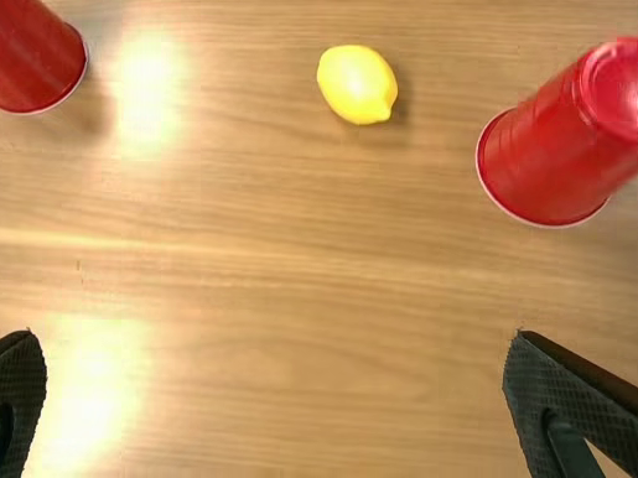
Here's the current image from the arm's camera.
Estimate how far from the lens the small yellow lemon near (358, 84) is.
Roughly 335 mm.
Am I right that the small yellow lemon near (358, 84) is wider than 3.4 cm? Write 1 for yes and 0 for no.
1
